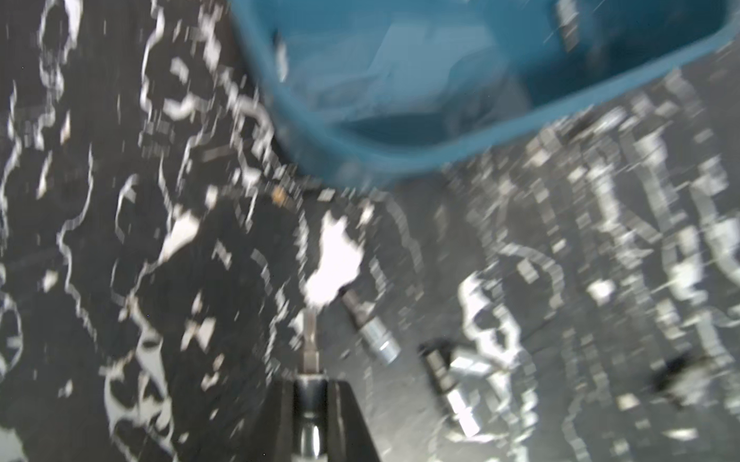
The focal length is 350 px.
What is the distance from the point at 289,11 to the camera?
0.189 metres

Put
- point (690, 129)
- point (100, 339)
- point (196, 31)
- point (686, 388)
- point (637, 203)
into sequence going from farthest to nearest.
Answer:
point (690, 129), point (637, 203), point (686, 388), point (196, 31), point (100, 339)

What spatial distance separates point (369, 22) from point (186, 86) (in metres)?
0.111

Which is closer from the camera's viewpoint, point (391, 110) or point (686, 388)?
point (391, 110)

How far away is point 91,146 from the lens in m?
0.147

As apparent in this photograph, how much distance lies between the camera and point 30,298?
0.129 m

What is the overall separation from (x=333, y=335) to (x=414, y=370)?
41mm

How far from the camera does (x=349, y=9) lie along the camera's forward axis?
0.201 m

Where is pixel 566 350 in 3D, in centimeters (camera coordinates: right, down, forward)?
(9.6, 5.5, 20.2)

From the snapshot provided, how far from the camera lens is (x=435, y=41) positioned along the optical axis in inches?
8.48

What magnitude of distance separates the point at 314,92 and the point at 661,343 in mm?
224

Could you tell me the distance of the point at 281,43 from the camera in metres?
0.183

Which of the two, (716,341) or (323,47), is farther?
(716,341)

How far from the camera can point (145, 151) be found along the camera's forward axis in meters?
0.154

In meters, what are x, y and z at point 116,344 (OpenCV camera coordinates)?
(-0.107, 0.045, 0.137)

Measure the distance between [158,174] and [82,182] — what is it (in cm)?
3.3

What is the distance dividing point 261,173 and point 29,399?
0.420 feet

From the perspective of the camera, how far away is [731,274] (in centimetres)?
24.6

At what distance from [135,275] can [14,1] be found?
15.3 cm

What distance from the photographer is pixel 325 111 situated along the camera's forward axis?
0.601 ft

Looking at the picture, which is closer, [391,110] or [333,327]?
[333,327]

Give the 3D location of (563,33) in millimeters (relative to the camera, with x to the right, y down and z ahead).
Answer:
(124, -122, 245)

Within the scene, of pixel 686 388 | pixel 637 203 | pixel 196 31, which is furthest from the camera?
pixel 637 203
